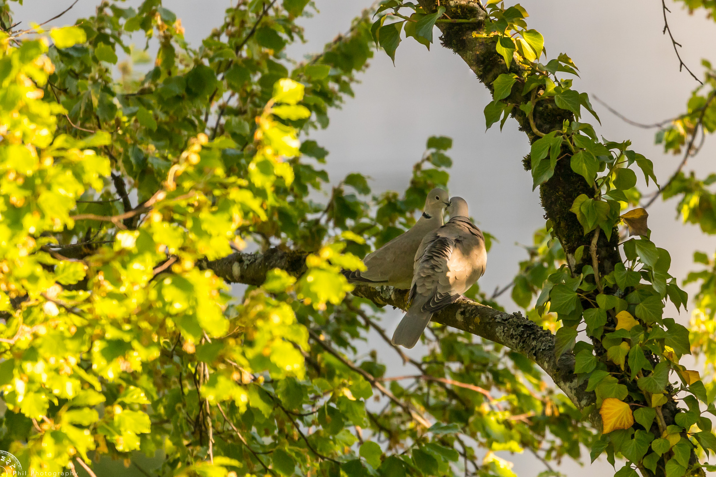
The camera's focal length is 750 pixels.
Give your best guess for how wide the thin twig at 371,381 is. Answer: 11 millimeters
